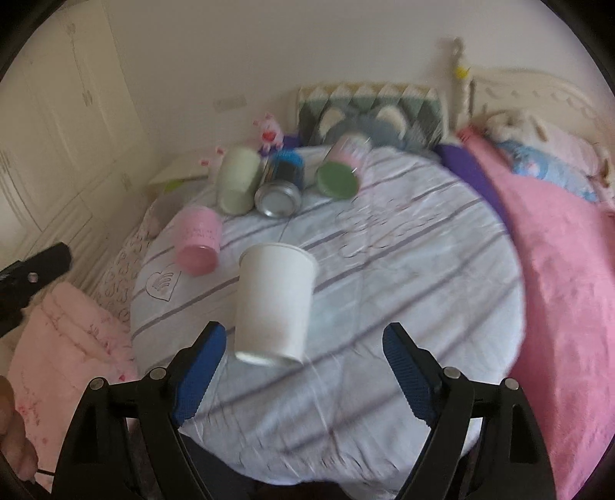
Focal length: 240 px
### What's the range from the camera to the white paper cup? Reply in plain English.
17.7 centimetres, roughly.

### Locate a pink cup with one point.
x=198, y=245

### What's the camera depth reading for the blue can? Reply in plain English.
I'd estimate 29.7 centimetres.

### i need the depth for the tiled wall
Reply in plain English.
I can't spot any tiled wall.

